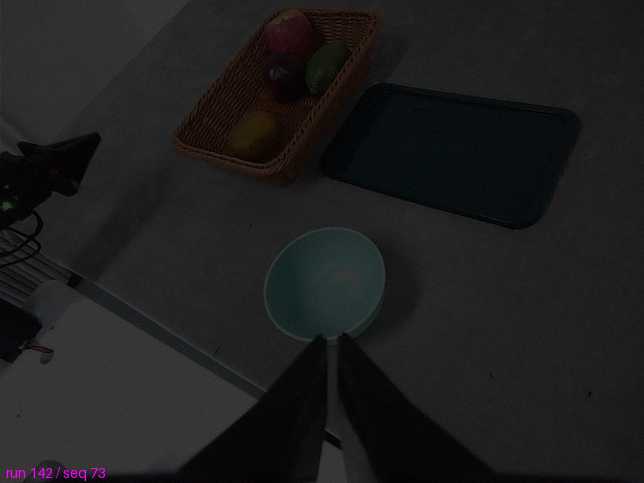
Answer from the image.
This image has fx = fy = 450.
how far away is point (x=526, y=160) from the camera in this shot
Estimated at 48.8 centimeters.
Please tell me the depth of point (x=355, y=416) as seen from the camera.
I'd say 9.1 centimeters.
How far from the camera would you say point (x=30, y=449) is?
I'd estimate 48.0 centimeters.
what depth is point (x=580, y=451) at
I'd estimate 34.3 centimeters.
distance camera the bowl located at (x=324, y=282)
Close to 47.7 centimeters.
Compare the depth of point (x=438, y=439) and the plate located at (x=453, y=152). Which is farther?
The farther one is the plate located at (x=453, y=152).
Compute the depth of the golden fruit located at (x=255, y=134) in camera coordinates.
Roughly 56.7 centimeters from the viewpoint.
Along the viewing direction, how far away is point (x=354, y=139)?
Looks like 58.1 centimeters.
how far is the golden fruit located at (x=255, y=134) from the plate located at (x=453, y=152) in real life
My estimate is 24.1 centimeters.
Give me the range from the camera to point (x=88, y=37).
136.1 centimeters, roughly.
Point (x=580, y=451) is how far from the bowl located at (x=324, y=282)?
About 26.3 centimeters apart.
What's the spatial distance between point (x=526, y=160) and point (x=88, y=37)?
Somewhere around 138.0 centimeters.
